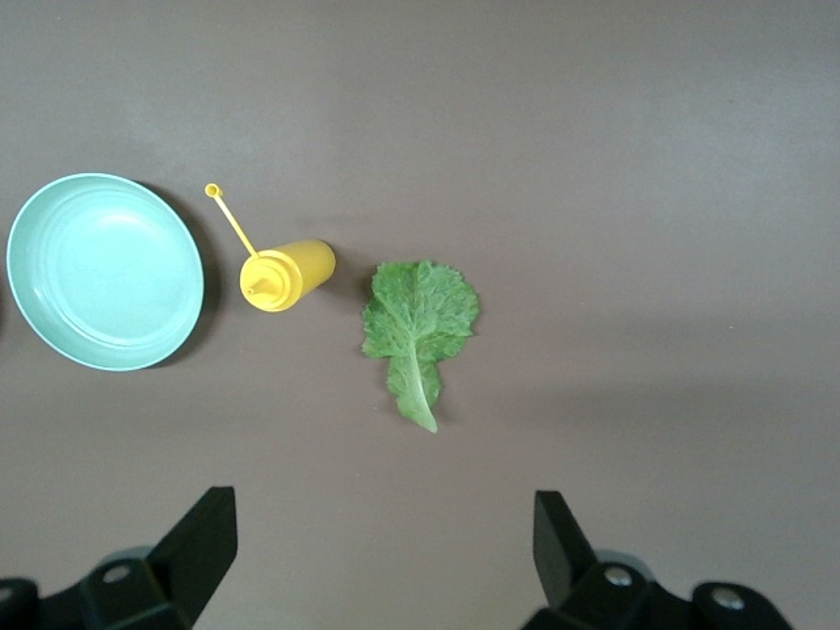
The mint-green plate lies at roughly 20.5 inches from the camera.
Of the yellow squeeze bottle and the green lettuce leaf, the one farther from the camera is the green lettuce leaf.
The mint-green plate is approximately 7.8 inches in width.
